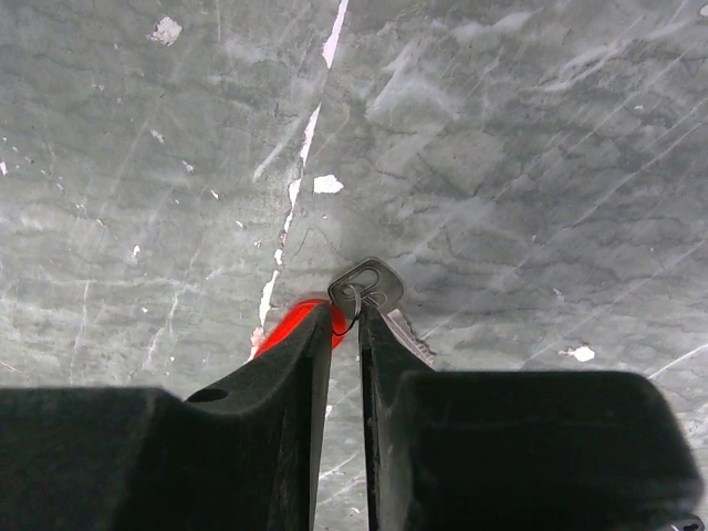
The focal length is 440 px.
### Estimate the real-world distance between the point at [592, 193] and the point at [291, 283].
About 10.1 cm.

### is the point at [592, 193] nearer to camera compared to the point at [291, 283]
Yes.

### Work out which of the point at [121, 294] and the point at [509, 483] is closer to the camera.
The point at [509, 483].

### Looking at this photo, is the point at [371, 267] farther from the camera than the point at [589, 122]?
Yes.

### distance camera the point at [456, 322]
About 15.7 cm.

